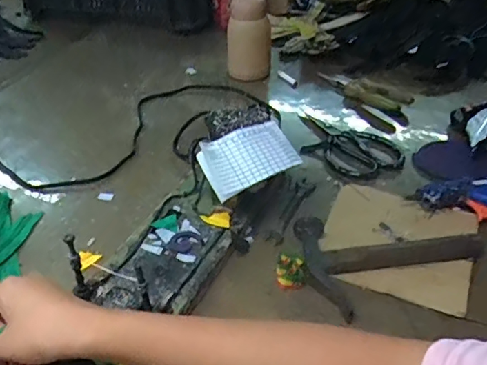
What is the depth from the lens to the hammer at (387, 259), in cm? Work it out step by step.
Opposite edges: (292, 229), (483, 249)
Physical size parallel to the image plane ≈ 19.7 cm
Size in pixels = √((483 - 292)² + (249 - 229)²) = 192 px
Focal length ≈ 490 px
Depth = focal length × physical size / size in pixels = 490 × 19.7 / 192 = 50.3 cm
